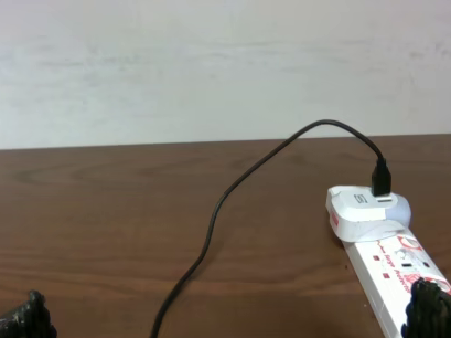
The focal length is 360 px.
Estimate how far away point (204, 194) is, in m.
0.470
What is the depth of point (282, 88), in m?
0.575
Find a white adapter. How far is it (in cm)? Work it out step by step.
Pixel: (369, 220)
Edge pixels: (357, 276), (420, 246)
Span in pixels = sqrt((420 - 357)^2 + (276 - 246)^2) = 70 px
Actual span: about 6.4 cm
Distance from the camera = focal length * actual span / span in pixels = 360 * 6.4 / 70 = 32.9 cm
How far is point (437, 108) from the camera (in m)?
0.584
